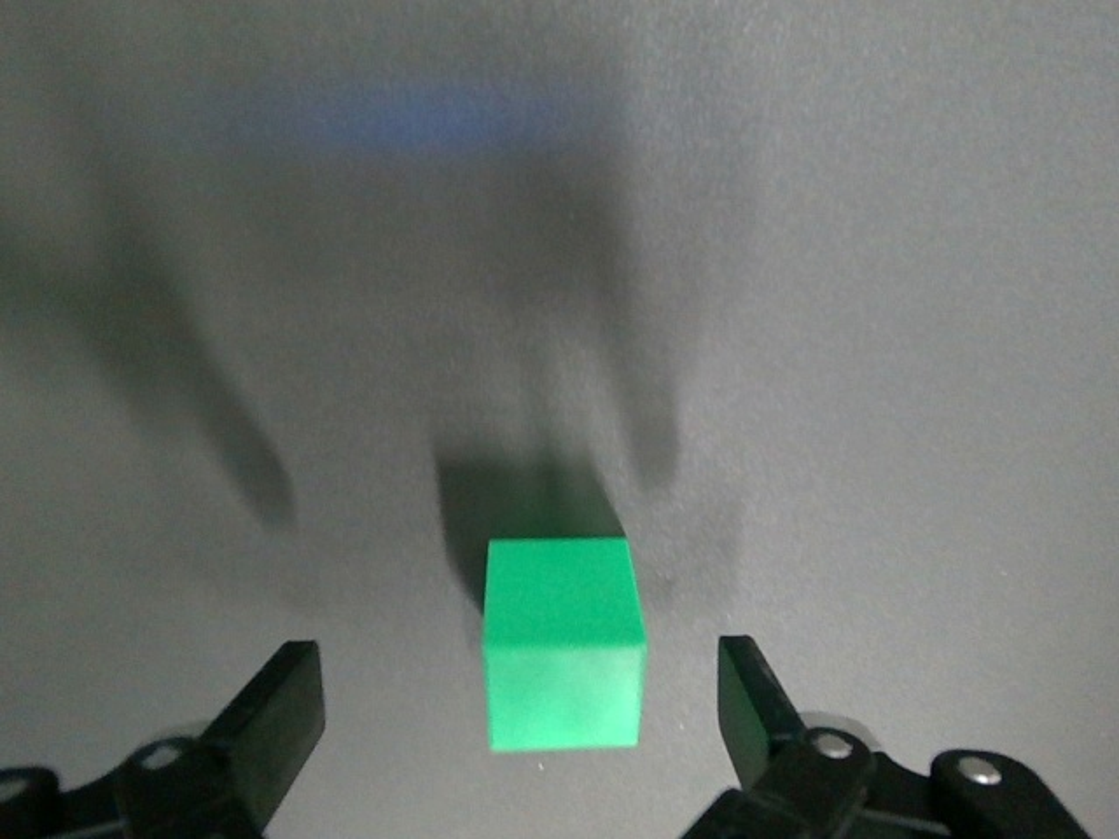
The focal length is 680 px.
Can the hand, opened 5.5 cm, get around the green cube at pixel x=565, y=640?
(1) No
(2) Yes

(2)

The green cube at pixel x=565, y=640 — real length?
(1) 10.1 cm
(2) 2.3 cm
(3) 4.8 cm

(3)

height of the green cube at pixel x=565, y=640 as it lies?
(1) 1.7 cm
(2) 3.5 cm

(2)

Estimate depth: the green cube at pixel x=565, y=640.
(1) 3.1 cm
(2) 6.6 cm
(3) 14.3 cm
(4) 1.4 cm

(3)

